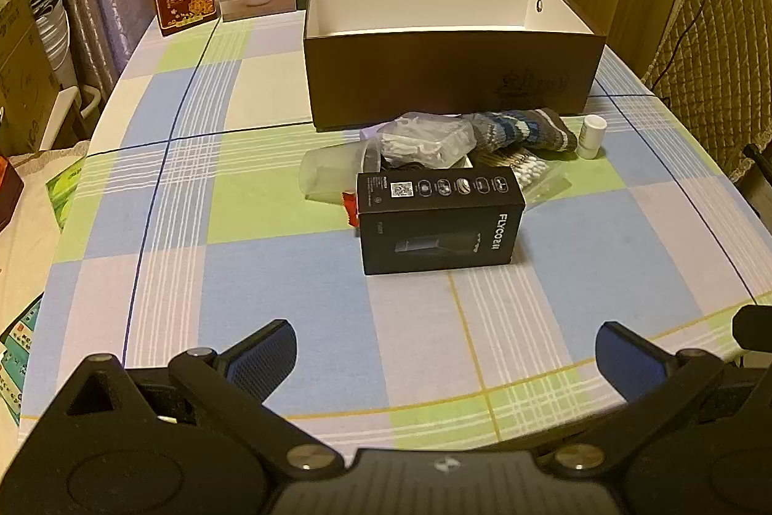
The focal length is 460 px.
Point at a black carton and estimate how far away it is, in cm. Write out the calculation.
Pixel: (459, 215)
Endpoints: (359, 224), (522, 212)
Size in the image = sqrt((522 - 359)**2 + (224 - 212)**2) = 163 px
Real size ~ 12.5 cm
Depth = focal length * real size / size in the image = 460 * 12.5 / 163 = 35.3 cm
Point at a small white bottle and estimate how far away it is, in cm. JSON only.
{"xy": [593, 129], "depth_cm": 48.8}
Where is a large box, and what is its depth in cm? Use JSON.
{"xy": [442, 37], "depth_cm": 45.4}
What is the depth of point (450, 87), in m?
0.505
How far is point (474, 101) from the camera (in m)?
0.527
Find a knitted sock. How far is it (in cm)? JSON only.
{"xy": [542, 129], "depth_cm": 47.7}
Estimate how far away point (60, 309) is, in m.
0.316
